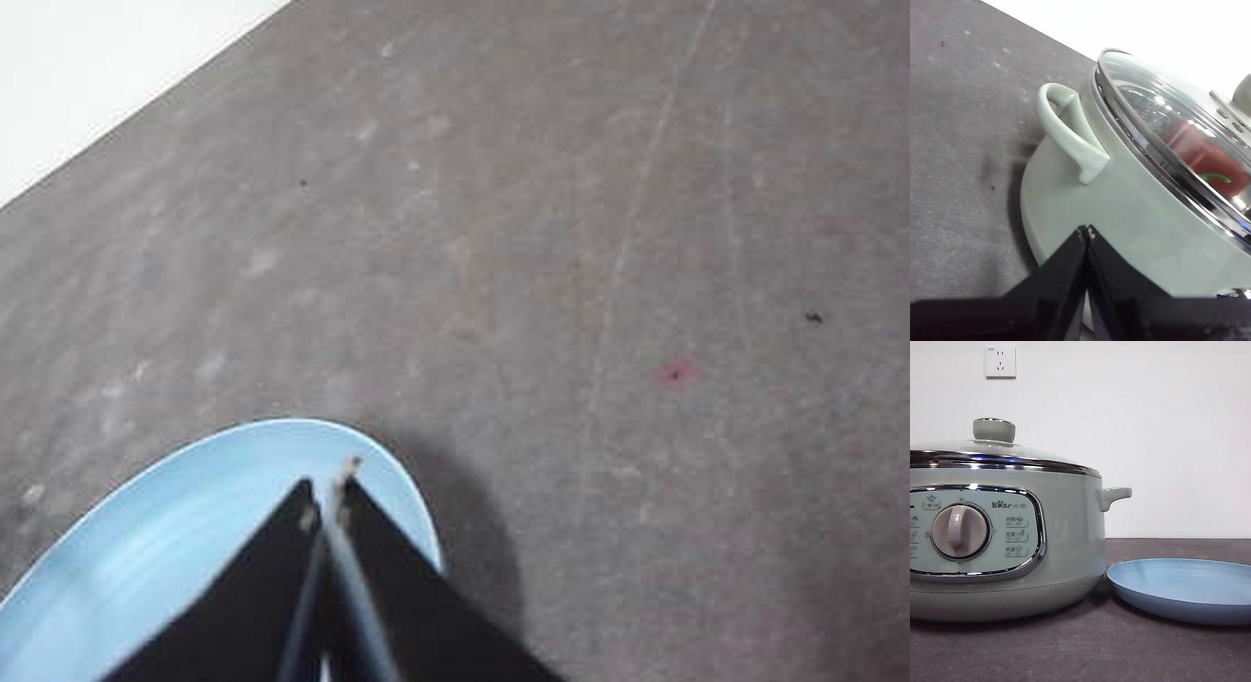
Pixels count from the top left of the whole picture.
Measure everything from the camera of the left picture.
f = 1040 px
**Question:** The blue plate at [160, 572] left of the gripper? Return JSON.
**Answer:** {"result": true}

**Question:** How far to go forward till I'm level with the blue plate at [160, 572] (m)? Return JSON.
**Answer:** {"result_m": 0.179}

